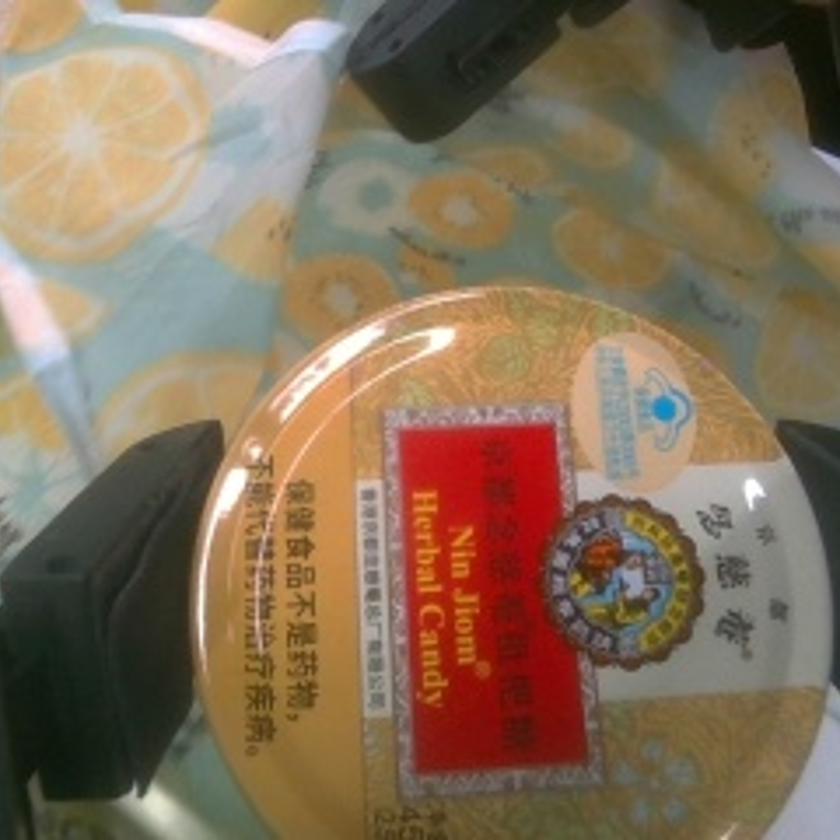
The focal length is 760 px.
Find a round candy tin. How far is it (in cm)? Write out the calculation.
Location: (512, 617)
Edge pixels: (201, 561), (820, 561)
Size in the image = 820 − 201 = 619 px
Actual size ≈ 5.8 cm
Distance from the camera = focal length × actual size ÷ size in the image = 760 × 5.8 ÷ 619 = 7.1 cm
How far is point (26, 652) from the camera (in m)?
0.063
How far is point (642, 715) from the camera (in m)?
0.068
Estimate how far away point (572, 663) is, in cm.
6.8
